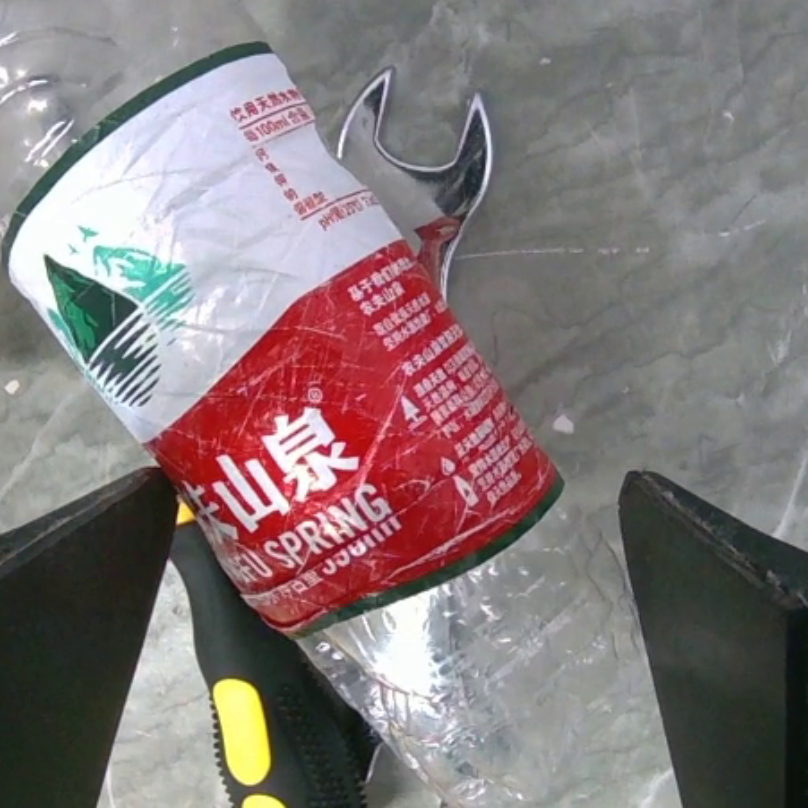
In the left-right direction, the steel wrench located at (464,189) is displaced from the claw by 13 millimeters right.
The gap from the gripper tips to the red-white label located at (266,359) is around 49 millimeters.
